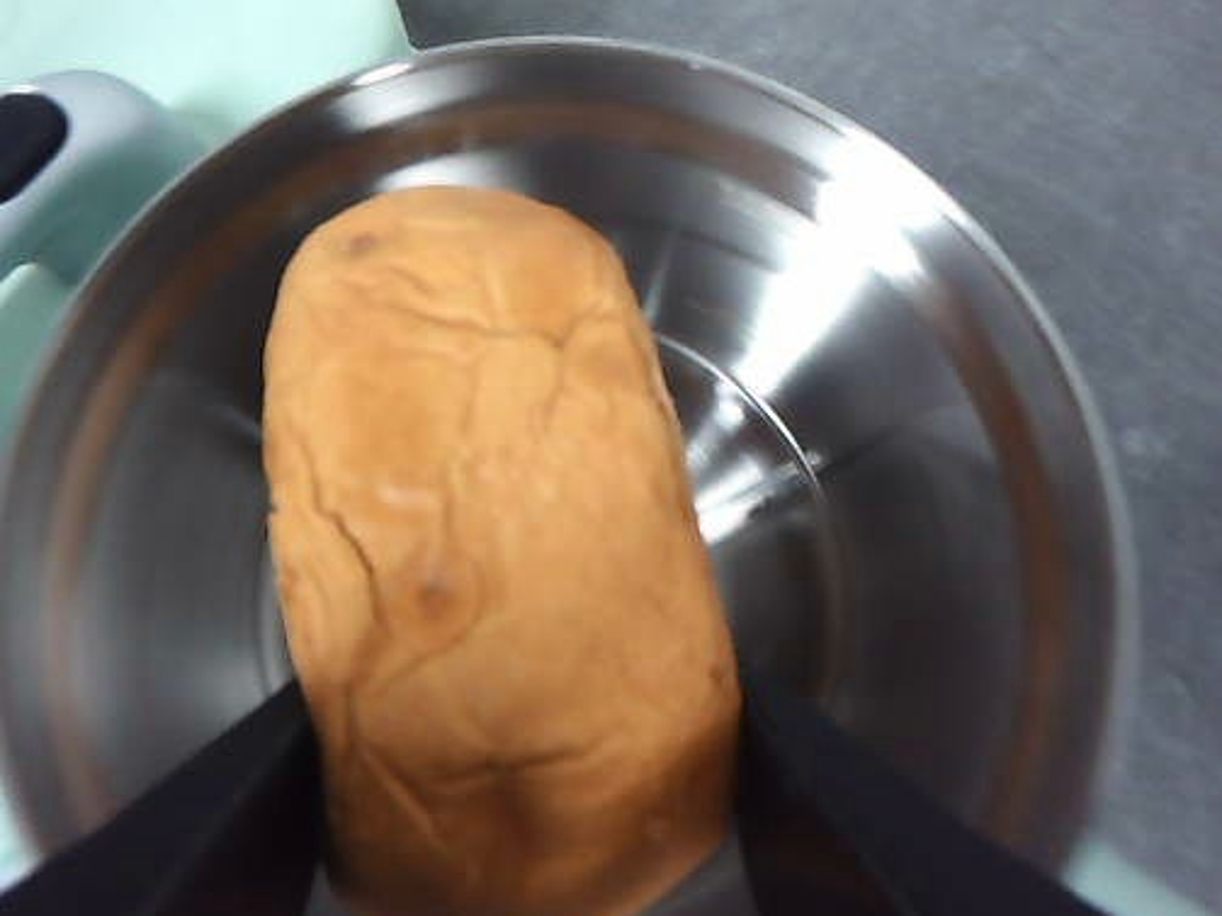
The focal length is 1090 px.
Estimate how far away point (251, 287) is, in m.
0.172
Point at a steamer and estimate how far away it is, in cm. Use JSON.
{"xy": [943, 564], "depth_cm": 16.2}
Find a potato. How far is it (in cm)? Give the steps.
Pixel: (496, 564)
Endpoints: (282, 610), (696, 526)
Size in pixels = sqrt((696 - 282)^2 + (610 - 526)^2) = 422 px
True size ≈ 4.3 cm
Depth = focal length * true size / size in pixels = 1090 * 4.3 / 422 = 11.1 cm
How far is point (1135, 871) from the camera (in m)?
0.257
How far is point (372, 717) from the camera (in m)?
0.101
